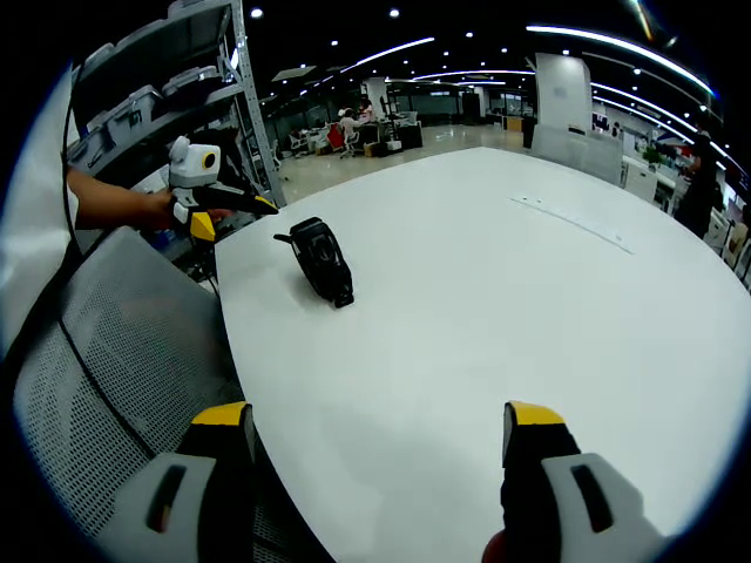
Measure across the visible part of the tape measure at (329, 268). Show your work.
Physical size ~ 11.5 cm
Edge pixels: (294, 224), (354, 300)
Size in the image = sqrt((354 - 294)**2 + (300 - 224)**2) = 97 px
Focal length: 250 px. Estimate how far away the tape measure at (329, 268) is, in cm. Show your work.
Distance = focal length * physical size / size in the image = 250 * 11.5 / 97 = 29.6 cm
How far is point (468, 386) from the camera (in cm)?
19.0
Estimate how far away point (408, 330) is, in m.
0.25
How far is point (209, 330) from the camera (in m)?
0.27
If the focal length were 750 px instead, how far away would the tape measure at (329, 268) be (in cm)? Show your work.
Distance = focal length * physical size / size in the image = 750 * 11.5 / 97 = 88.9 cm
